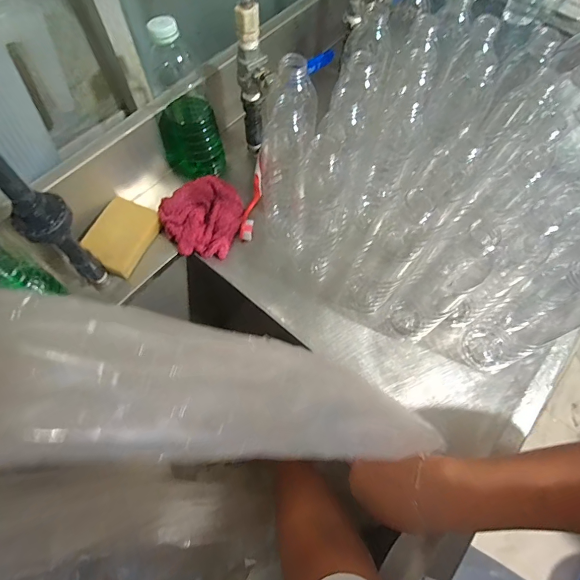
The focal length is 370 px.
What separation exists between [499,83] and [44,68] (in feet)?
1.788

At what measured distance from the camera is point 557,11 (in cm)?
77.9

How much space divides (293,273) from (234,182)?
185 millimetres

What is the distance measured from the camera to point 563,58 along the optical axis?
0.479 m

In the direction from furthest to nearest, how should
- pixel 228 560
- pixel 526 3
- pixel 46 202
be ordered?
pixel 526 3
pixel 228 560
pixel 46 202

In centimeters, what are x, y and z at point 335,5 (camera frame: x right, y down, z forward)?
(7.8, -48.7, 63.7)

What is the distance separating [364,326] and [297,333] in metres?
0.088

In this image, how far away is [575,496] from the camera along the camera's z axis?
27.3 centimetres

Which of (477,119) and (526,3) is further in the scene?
(526,3)

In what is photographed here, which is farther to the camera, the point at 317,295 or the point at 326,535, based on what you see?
the point at 317,295

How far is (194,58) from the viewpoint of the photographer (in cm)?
60.4

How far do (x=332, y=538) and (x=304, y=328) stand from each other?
0.230 metres

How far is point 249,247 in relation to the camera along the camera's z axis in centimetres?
53.3

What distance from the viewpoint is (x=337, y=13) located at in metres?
0.645

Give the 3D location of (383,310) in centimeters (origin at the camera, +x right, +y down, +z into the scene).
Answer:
(12.4, 2.8, 49.6)

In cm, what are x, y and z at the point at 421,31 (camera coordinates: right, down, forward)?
(15.2, -29.9, 43.1)

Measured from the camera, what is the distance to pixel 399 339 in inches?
19.13

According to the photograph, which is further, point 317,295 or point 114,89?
point 114,89

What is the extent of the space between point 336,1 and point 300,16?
64 millimetres

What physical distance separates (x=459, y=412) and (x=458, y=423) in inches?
0.51

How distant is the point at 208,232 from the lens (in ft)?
1.683

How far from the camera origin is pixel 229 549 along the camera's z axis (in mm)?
424

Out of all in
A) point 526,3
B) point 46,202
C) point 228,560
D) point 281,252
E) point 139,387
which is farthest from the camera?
point 526,3
